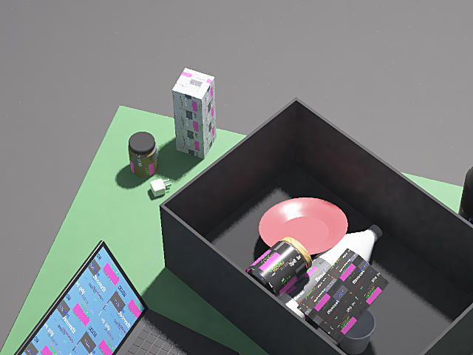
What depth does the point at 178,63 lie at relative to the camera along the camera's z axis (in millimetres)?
4093

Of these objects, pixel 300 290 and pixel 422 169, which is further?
pixel 422 169

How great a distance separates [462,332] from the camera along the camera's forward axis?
8.639ft

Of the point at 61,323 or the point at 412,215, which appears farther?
the point at 412,215

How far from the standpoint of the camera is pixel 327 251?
111.59 inches

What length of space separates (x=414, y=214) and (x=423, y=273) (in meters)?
0.145

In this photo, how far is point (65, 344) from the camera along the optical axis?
2.661m

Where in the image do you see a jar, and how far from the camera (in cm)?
[143, 154], 299.6 cm

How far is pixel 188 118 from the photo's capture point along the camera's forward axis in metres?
3.001

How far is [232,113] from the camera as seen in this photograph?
3.971 metres

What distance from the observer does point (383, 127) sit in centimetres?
393.2

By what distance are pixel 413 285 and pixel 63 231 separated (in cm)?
76.4

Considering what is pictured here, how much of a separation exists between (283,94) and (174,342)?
4.532 ft

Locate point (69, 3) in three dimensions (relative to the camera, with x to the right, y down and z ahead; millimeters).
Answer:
(-520, -541, 4252)

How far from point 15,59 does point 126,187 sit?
1.202 meters

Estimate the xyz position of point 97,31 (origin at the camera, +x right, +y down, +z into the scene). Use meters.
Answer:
(-0.423, -0.445, 4.177)

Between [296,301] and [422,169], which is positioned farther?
[422,169]

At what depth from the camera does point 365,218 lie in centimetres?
298.4
